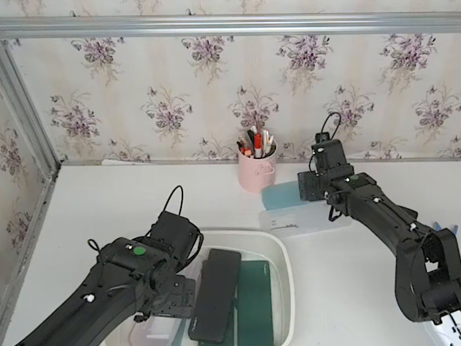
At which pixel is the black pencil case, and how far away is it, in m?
(215, 289), 0.961 m
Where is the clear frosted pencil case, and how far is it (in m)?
(151, 337), 0.870 m
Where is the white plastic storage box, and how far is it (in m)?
(243, 280), 0.993 m
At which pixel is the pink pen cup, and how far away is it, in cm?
(255, 174), 111.6 cm
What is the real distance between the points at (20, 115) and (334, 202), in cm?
76.3
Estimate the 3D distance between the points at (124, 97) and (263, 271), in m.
0.52
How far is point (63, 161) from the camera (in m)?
1.25
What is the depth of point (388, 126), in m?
1.21
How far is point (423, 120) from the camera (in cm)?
120.0
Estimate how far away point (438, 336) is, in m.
0.70
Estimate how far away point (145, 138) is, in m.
1.21
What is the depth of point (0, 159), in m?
1.05
